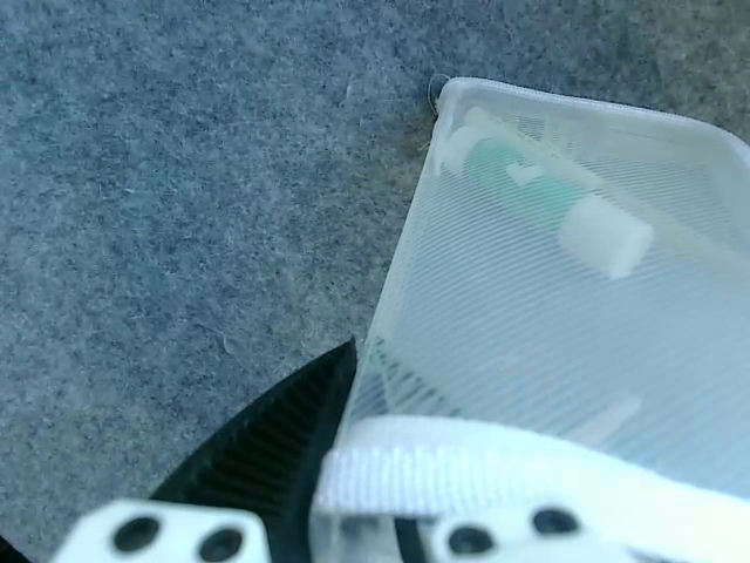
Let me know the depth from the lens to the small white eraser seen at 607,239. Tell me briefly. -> 254 millimetres.
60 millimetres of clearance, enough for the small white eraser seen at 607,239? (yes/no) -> Yes.
